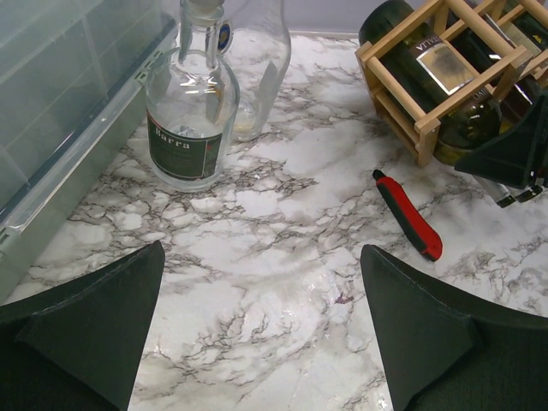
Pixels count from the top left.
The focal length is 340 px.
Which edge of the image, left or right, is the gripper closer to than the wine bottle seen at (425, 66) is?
left
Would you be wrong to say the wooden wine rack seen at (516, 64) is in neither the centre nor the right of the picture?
yes
